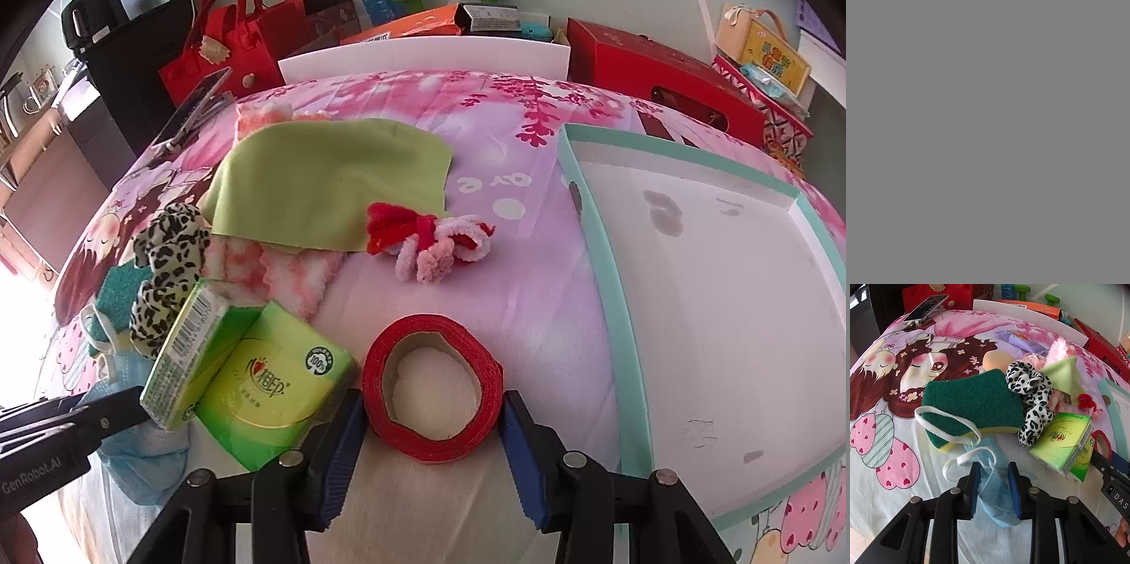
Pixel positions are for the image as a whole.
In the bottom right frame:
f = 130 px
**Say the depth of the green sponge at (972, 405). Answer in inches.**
Maybe 4.8 in.

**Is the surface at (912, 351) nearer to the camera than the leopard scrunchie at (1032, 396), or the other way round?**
The leopard scrunchie at (1032, 396), it seems.

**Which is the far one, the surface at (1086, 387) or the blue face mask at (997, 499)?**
Farther: the surface at (1086, 387)

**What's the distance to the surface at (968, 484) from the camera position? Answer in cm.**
Estimated at 7.9 cm.

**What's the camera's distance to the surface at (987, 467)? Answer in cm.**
The camera is 10.2 cm from the surface at (987, 467).

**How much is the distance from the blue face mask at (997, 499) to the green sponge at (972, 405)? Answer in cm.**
My estimate is 8.6 cm.

